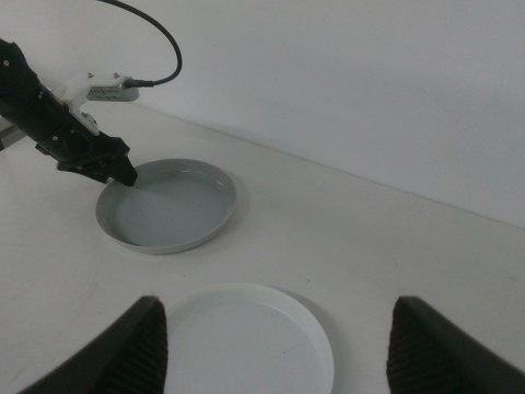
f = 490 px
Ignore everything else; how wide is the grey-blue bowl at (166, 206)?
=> Just about 7.2 inches.
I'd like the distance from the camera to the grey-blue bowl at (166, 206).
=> About 25.8 inches.
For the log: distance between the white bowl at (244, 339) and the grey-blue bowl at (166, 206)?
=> About 8.8 inches apart.
